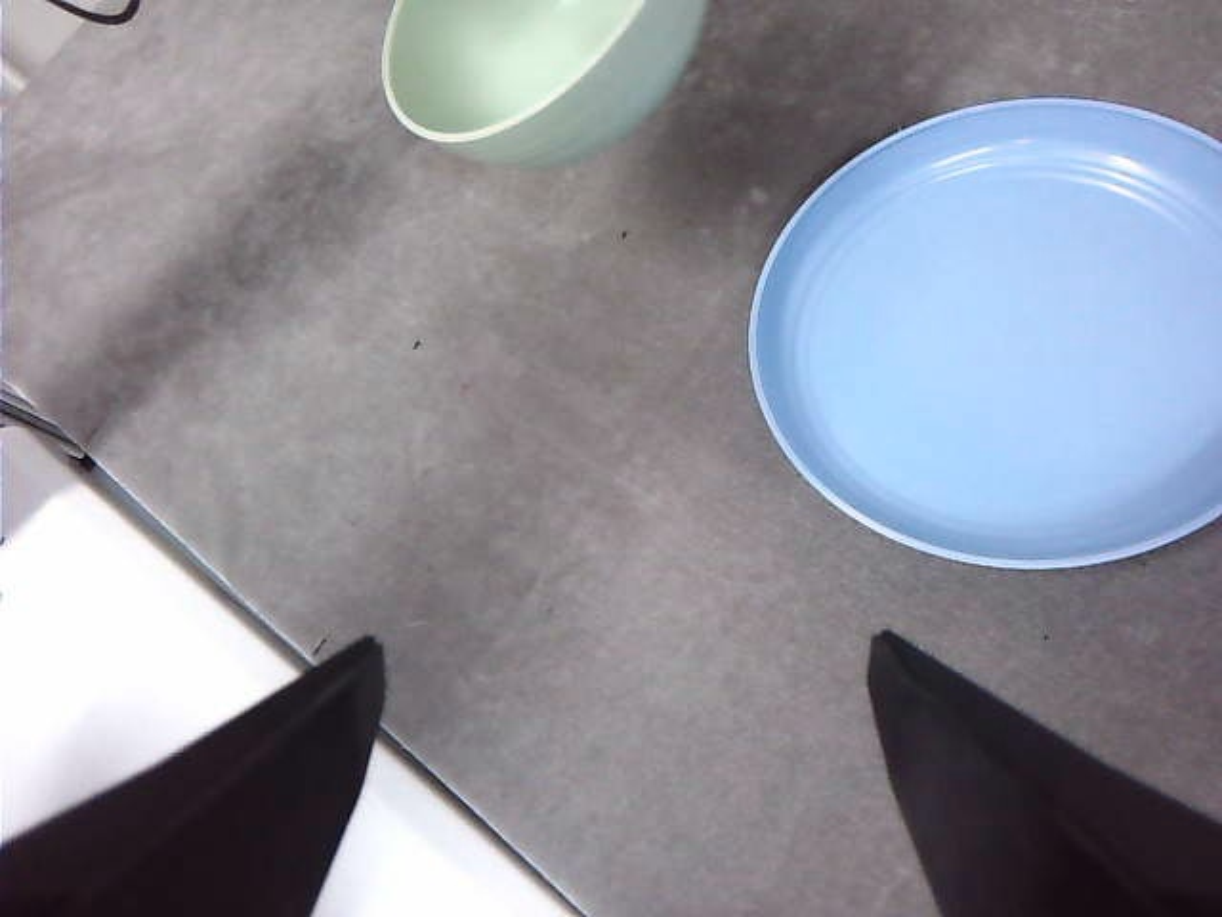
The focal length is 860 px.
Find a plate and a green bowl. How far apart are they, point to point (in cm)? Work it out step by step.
Plate: pixel (986, 314), depth ≈ 35.3 cm
Green bowl: pixel (503, 81), depth ≈ 38.9 cm
Gap across the image ≈ 23.1 cm
Depth gap = 38.9 − 35.3 = 3.6 cm
Straight-line distance = √(gap across the image² + depth gap²) = √(23.1² + 3.6²) = 23.4 cm
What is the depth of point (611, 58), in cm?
28.1
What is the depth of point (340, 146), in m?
0.521
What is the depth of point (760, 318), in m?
0.360
